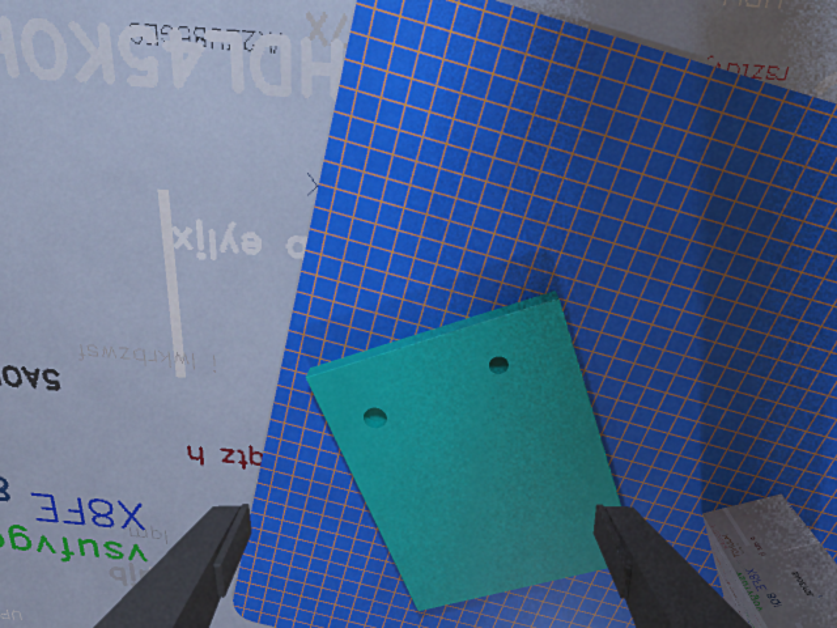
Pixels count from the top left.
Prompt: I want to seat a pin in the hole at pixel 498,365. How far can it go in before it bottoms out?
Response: 1 centimeter

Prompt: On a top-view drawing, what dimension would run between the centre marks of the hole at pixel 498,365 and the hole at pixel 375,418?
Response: 7 centimeters

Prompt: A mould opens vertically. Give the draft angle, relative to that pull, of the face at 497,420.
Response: 90°

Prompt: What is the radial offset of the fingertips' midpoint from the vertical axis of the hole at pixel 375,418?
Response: 7 centimeters

